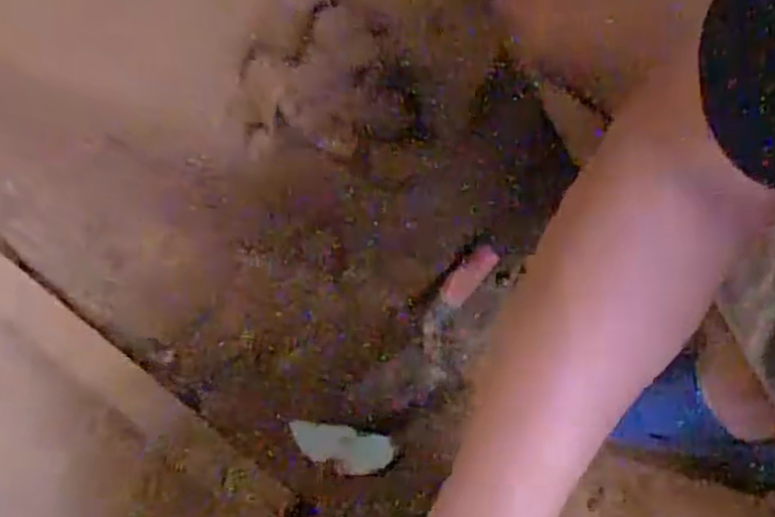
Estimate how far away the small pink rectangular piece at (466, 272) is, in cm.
74.2
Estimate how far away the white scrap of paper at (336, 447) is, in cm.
74.9
